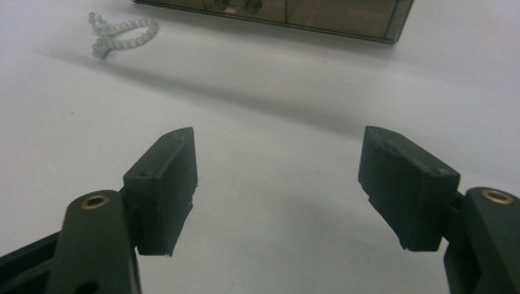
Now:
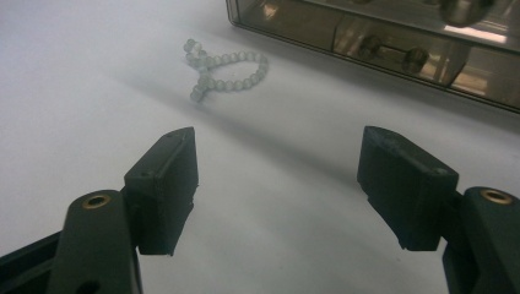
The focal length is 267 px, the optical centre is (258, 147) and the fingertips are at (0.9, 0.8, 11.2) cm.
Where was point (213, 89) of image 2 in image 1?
[113, 48]
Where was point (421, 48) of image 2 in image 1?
out of view
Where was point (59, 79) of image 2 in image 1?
out of view
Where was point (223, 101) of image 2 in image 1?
[122, 56]
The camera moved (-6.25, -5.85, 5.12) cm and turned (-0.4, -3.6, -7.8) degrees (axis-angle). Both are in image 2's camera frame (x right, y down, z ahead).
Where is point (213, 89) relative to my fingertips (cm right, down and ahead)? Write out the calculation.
Same point in image 1: (113, 48)
Lens distortion: small
Corrected for the turn = (113, 48) rotated by (0.4, 3.6, 7.8) degrees = (148, 32)
Shift in x = 148 - 213 = -65 px
Pixels from centre = 148 - 258 = -110 px
Depth = (focal length * move right - pixels from centre * move ahead) / shift = (267 * (-6.25) - (-110) * 5.12) / (-65) = (-1668.75 - (-563.2)) / (-65) = -1105.55 / (-65) = 17.0 cm
Right of the camera = (x - centre x) * depth / focal length = (213 - 258) * 17.0 / 267 = -2.9 cm
Down from the camera = (y - centre y) * depth / focal length = (89 - 147) * 17.0 / 267 = -3.7 cm
From the fingertips = (right, down, depth) - fingertips = (-2.9, -3.7, 17.0) - (0.9, 0.8, 11.2) = (-3.8, -4.5, 5.8) cm
If I closed now, would that point be between the fingertips? no
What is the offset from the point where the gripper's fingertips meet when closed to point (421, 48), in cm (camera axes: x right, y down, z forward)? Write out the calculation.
Same point in image 1: out of view, so can't triangulate
Depth by eye ≈ 14.5 cm
Right of the camera = (x - centre x) * depth / focal length = (421 - 258) * 14.5 / 267 = 8.9 cm
Down from the camera = (y - centre y) * depth / focal length = (48 - 147) * 14.5 / 267 = -5.4 cm
From the fingertips = (right, down, depth) - fingertips = (8.9, -5.4, 14.5) - (0.9, 0.8, 11.2) = (8.0, -6.2, 3.3) cm
If I closed now, would that point be between the fingertips? no
